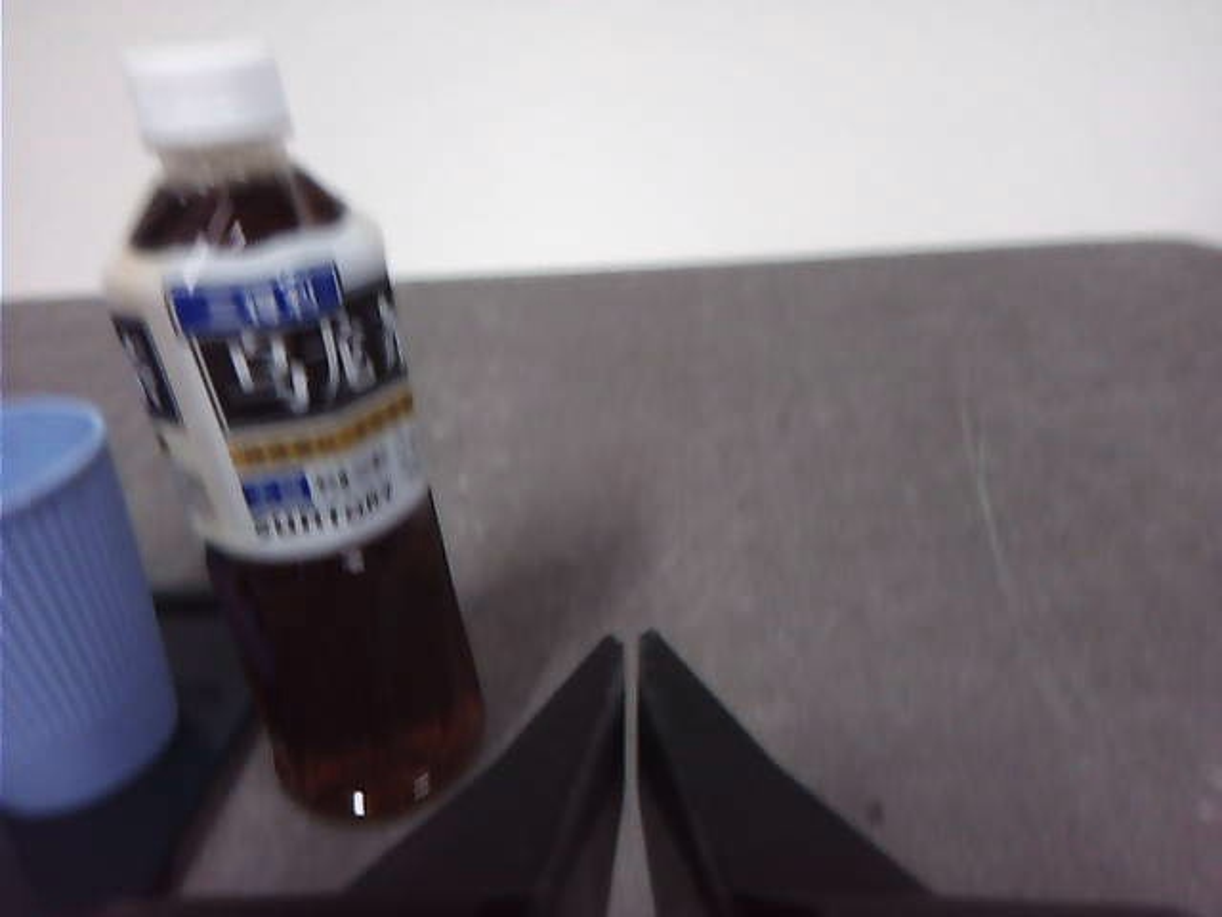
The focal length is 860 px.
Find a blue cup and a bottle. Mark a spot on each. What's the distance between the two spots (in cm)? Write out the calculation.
Blue cup: at (86, 692), depth ≈ 24.7 cm
Bottle: at (249, 287), depth ≈ 17.2 cm
Offset in the image plane ≈ 12.9 cm
Depth offset = 24.7 − 17.2 = 7.5 cm
Total distance = √(offset in the image plane² + depth offset²) = √(12.9² + 7.5²) = 14.9 cm
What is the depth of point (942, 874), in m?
0.231
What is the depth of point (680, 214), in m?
0.691
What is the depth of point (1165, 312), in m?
0.559
